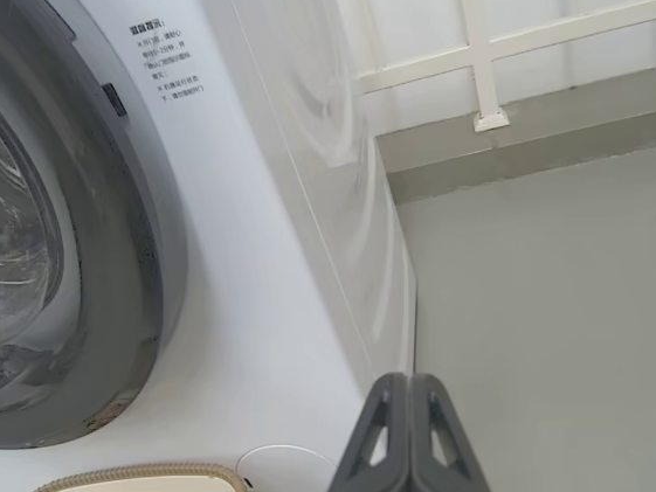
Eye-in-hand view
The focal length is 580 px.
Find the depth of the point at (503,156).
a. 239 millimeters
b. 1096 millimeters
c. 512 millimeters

b. 1096 millimeters

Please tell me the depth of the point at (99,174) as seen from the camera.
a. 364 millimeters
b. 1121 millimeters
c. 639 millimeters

a. 364 millimeters

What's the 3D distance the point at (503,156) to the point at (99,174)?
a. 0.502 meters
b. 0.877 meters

b. 0.877 meters

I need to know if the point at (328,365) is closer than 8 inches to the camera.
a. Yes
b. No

b. No

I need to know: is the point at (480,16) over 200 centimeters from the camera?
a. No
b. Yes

a. No

